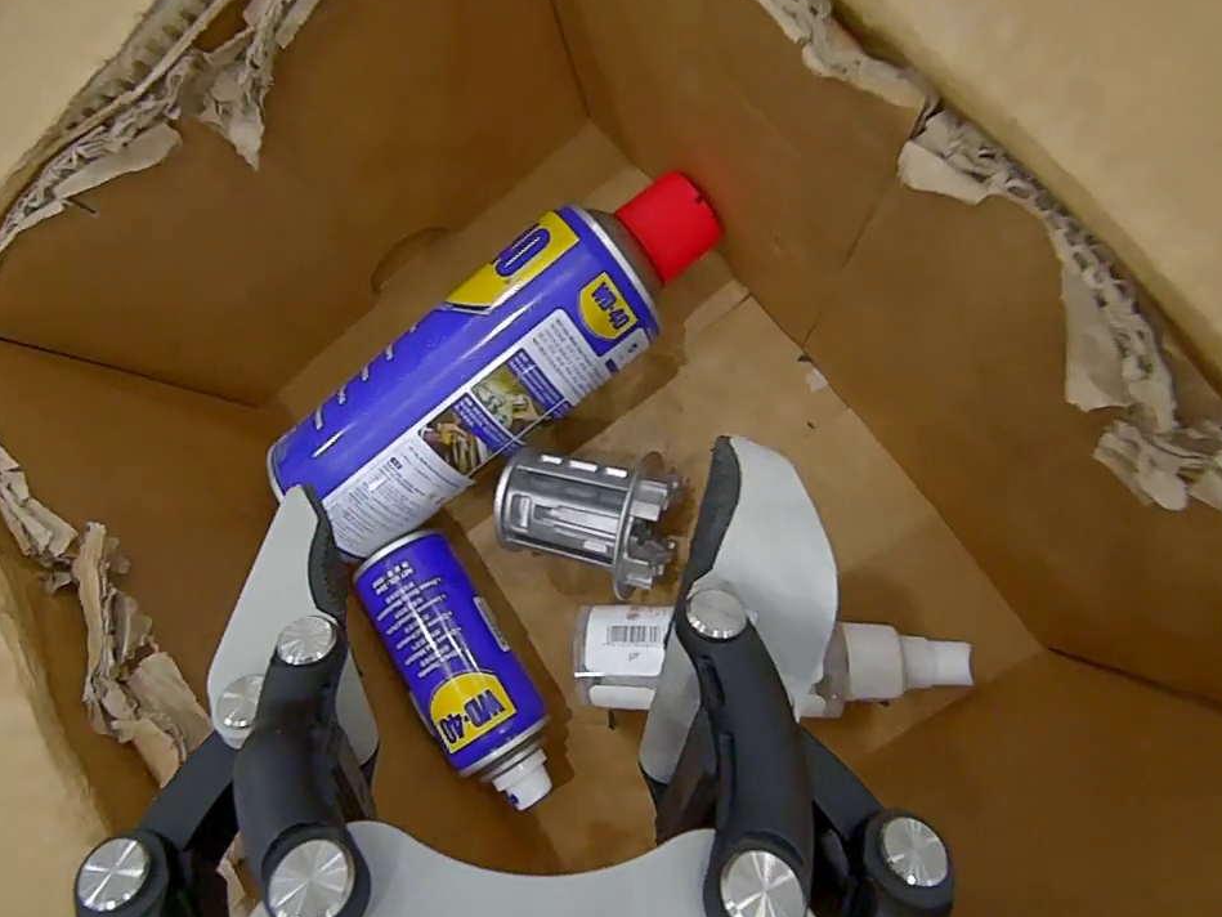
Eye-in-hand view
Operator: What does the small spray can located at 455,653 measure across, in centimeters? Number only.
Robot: 4.2
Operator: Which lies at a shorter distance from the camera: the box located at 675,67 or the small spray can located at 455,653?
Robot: box
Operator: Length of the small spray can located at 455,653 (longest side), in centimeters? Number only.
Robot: 11.6
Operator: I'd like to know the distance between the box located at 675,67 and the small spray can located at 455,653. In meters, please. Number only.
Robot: 0.213
